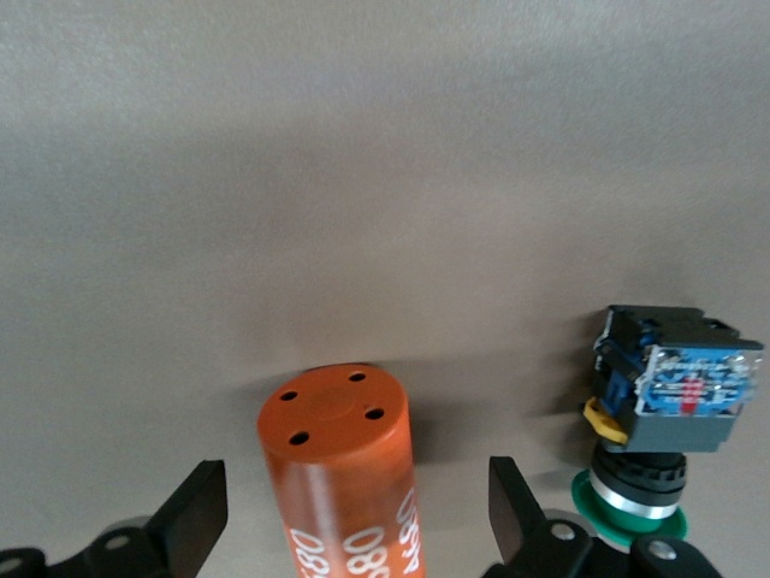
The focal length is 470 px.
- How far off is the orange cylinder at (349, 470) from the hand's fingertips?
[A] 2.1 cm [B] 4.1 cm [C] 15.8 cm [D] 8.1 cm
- [B] 4.1 cm
